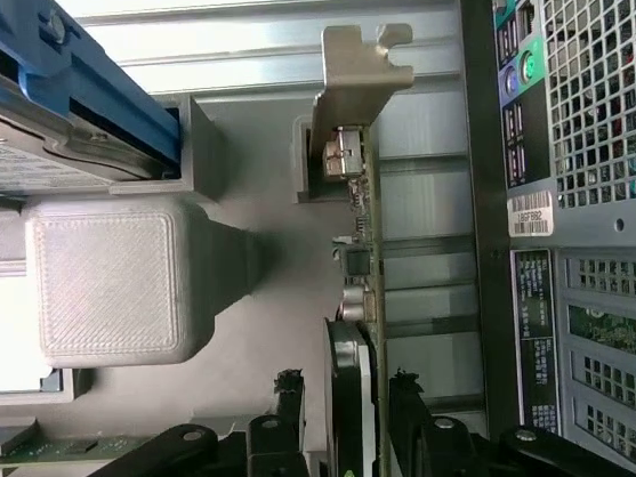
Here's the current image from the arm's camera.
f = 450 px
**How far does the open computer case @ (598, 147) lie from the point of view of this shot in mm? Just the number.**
138

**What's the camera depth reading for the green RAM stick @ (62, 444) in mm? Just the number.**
203

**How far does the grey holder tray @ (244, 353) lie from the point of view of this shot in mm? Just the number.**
215

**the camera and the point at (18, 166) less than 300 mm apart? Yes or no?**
yes

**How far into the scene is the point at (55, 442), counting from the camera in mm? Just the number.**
207

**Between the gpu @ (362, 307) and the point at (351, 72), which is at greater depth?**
gpu @ (362, 307)

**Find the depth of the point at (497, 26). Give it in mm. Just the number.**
200

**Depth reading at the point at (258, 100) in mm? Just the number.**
219

